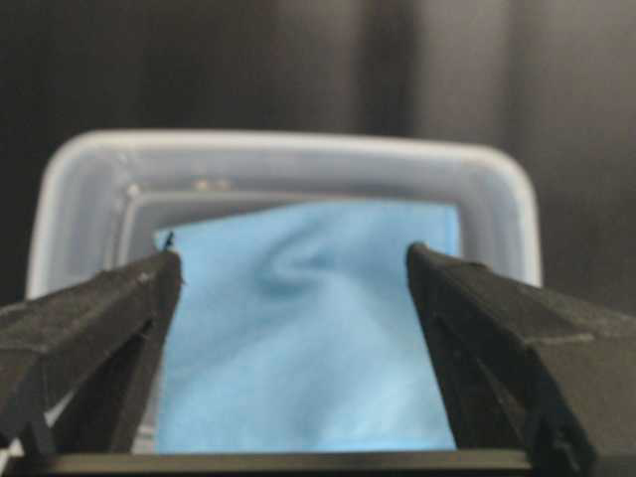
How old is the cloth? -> I can't tell the cloth's age from the photo.
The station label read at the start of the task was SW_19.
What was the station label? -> The station label was SW_19.
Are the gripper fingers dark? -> Yes, they are dark.
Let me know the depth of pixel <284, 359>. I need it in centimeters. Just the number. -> 29.0
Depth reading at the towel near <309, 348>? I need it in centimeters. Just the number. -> 29.0
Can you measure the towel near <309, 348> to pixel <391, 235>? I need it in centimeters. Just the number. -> 6.6
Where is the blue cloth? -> The blue cloth is in a clear plastic container.
